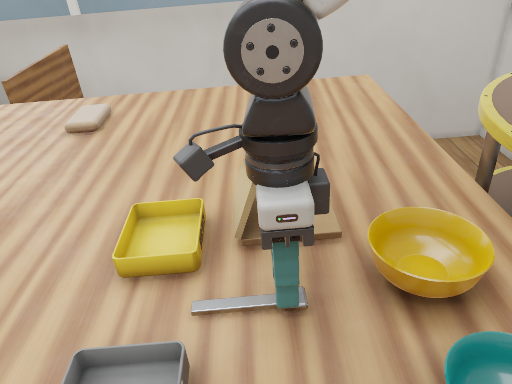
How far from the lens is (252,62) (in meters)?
0.288

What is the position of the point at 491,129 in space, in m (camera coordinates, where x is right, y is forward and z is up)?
(0.348, 0.592, 0.092)

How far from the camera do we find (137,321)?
463 millimetres

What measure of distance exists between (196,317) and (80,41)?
2.132 metres

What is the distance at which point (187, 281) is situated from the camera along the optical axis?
20.17 inches

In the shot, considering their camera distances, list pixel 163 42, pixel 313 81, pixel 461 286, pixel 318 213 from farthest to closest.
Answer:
1. pixel 163 42
2. pixel 313 81
3. pixel 461 286
4. pixel 318 213

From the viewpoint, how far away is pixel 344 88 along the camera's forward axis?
3.641ft

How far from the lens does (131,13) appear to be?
2094mm

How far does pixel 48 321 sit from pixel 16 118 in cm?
82.1

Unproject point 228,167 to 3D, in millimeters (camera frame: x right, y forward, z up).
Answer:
(-53, 766, 47)

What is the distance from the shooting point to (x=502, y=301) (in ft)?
1.476

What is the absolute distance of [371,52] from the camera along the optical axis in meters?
2.251

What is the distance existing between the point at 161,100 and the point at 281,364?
2.947ft

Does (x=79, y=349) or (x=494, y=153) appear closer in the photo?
(x=79, y=349)

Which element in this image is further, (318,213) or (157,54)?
(157,54)

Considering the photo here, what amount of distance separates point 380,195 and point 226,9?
1.781 m

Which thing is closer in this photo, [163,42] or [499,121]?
[499,121]

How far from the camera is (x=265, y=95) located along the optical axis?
30.2cm

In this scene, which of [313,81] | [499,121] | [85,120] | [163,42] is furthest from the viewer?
[163,42]

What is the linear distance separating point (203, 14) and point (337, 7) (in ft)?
6.679

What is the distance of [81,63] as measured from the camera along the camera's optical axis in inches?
87.25

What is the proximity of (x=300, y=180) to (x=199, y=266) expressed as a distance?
0.766 ft

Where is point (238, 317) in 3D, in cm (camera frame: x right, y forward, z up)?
(-2.0, 45.7, -14.3)
